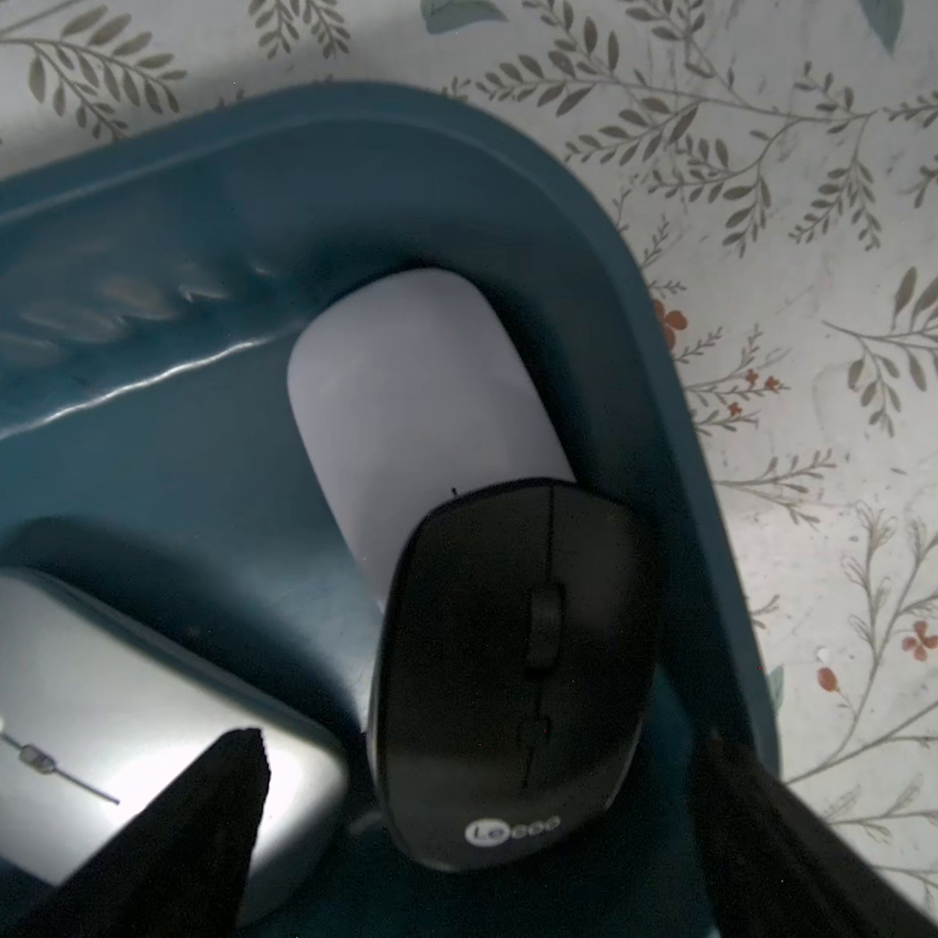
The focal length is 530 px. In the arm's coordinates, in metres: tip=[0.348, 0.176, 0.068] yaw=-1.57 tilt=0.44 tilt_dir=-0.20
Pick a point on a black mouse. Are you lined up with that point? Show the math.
Black mouse: at (519, 639)
Going straight down, the gripper lands at: (486, 746)
Error right in the image ≈ 0.006 m
Error up in the image ≈ 0.020 m
Image right, in the arm's axes = (cos(yaw), sin(yaw)) = (cos(-1.57), sin(-1.57)) = (0.001, -1.000)
Image up, in the arm's axes = (-sin(yaw), cos(yaw)) = (1.000, 0.001)
Move = error right × image right + error up × image up = 0.006 × (0.001, -1.000) + 0.020 × (1.000, 0.001) = (0.020, -0.006) m
Goal = tip + move = (0.348, 0.176) + (0.020, -0.006) = (0.368, 0.170) m
Distance to move = √(0.020² + (-0.006)²) = 0.021 m
Lined up (within 0.02 m)? 0.021 ≥ 0.02, so no
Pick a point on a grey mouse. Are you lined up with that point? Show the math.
Grey mouse: at (55, 711)
Going straight down, the gripper lands at: (486, 746)
Error right in the image ≈ -0.096 m
Error up in the image ≈ -0.004 m
Image right, in the arm's axes = (cos(yaw), sin(yaw)) = (cos(-1.57), sin(-1.57)) = (0.001, -1.000)
Image up, in the arm's axes = (-sin(yaw), cos(yaw)) = (1.000, 0.001)
Move = error right × image right + error up × image up = -0.096 × (0.001, -1.000) + (-0.004) × (1.000, 0.001) = (-0.004, 0.096) m
Goal = tip + move = (0.348, 0.176) + (-0.004, 0.096) = (0.344, 0.272) m
Distance to move = √((-0.004)² + 0.096²) = 0.096 m
Lined up (within 0.02 m)? 0.096 ≥ 0.02, so no
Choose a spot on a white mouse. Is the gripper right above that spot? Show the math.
White mouse: at (420, 415)
Going straight down, the gripper lands at: (486, 746)
Error right in the image ≈ -0.013 m
Error up in the image ≈ 0.060 m
Image right, in the arm's axes = (cos(yaw), sin(yaw)) = (cos(-1.57), sin(-1.57)) = (0.001, -1.000)
Image up, in the arm's axes = (-sin(yaw), cos(yaw)) = (1.000, 0.001)
Move = error right × image right + error up × image up = -0.013 × (0.001, -1.000) + 0.060 × (1.000, 0.001) = (0.060, 0.013) m
Goal = tip + move = (0.348, 0.176) + (0.060, 0.013) = (0.408, 0.189) m
Distance to move = √(0.060² + 0.013²) = 0.061 m
Lined up (within 0.02 m)? 0.061 ≥ 0.02, so no
